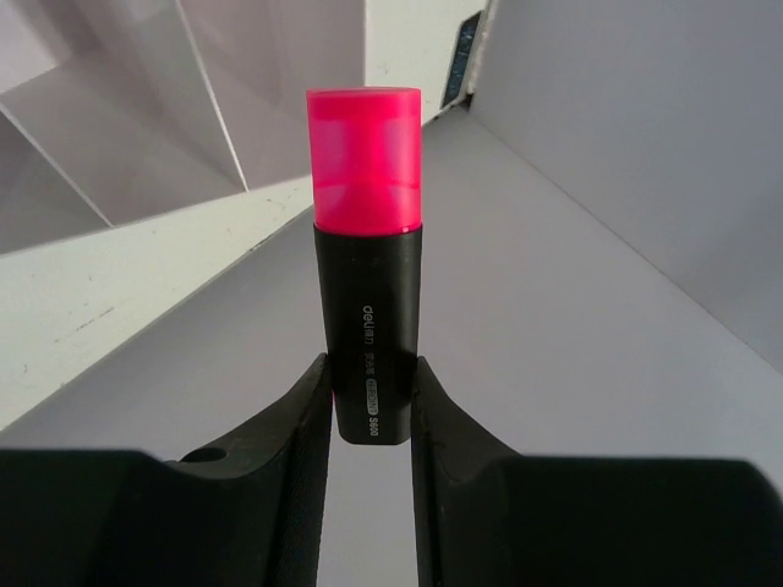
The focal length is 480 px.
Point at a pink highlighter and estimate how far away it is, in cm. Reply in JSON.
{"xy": [365, 129], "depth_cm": 9.7}
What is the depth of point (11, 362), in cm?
33.3
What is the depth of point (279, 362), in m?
0.484
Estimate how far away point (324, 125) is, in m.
0.098
